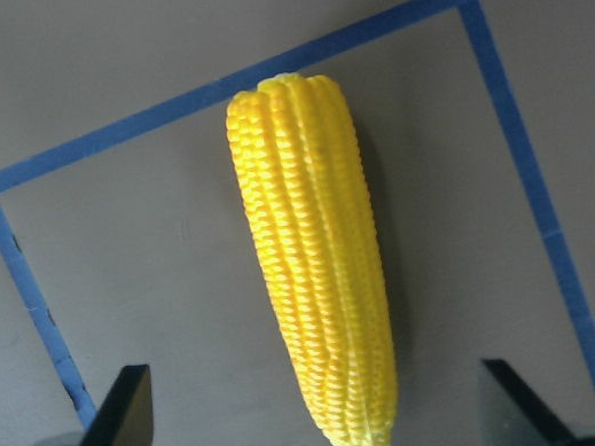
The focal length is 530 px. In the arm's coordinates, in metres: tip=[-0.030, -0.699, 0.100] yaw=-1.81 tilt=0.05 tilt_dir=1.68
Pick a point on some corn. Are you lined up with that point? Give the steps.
Corn: pixel (291, 135)
Spot straight below the gripper: (305, 307)
Offset right in the image ≈ -0.005 m
Offset up in the image ≈ 0.070 m
Image right, in the arm's axes = (cos(yaw), sin(yaw)) = (cos(-1.81), sin(-1.81)) = (-0.237, -0.972)
Image up, in the arm's axes = (-sin(yaw), cos(yaw)) = (0.972, -0.237)
Move = offset right * image right + offset up * image up = -0.005 * (-0.237, -0.972) + 0.070 * (0.972, -0.237) = (0.069, -0.012) m
New position = tip + move = (-0.030, -0.699) + (0.069, -0.012) = (0.039, -0.711) m
Length of the move = sqrt(0.069^2 + (-0.012)^2) = 0.070 m
Lined up (within 0.02 m)? 0.070 >= 0.02, so no
